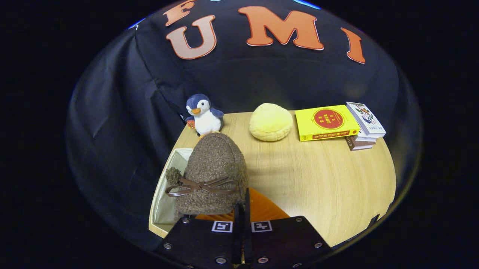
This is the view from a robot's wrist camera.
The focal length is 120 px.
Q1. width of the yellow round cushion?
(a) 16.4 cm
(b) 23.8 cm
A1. (a)

